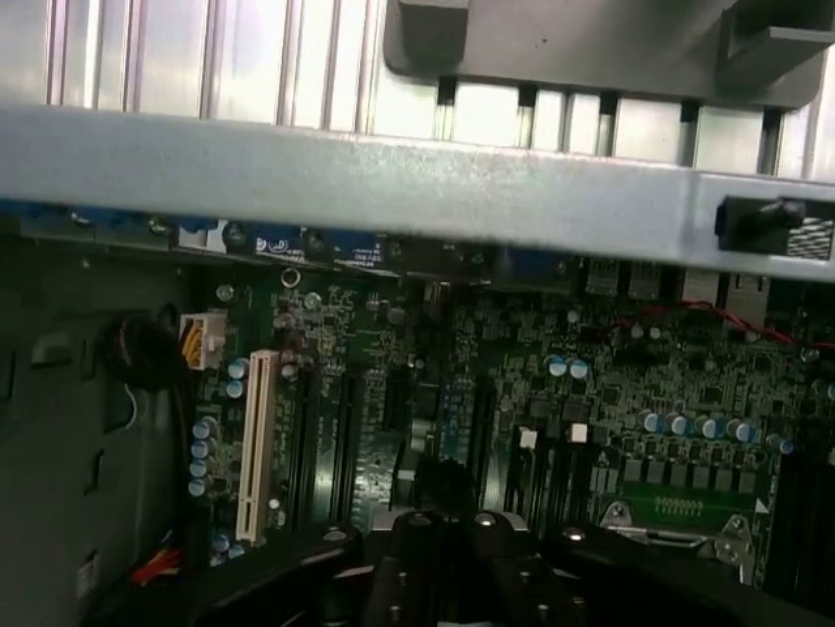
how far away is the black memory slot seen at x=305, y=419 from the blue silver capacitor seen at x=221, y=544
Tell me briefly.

Straight line: 7.1 cm.

